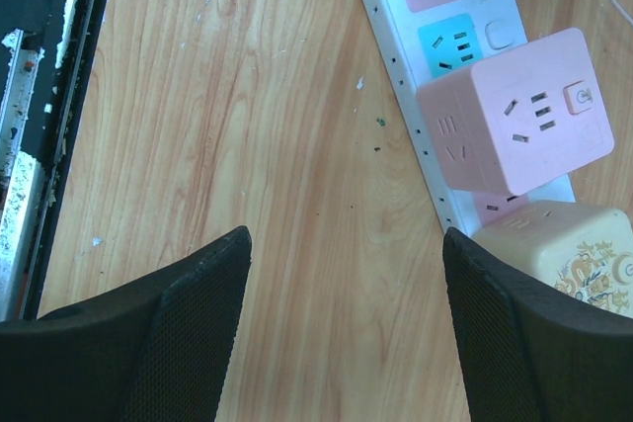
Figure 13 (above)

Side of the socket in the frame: right.
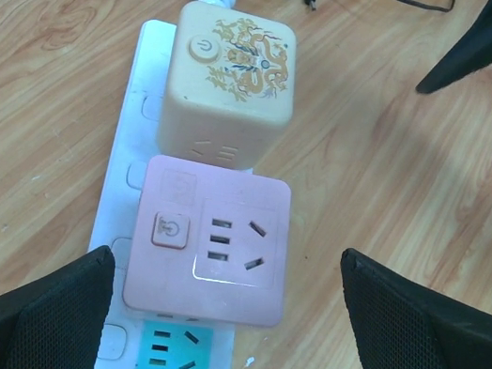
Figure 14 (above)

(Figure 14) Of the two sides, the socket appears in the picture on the left.
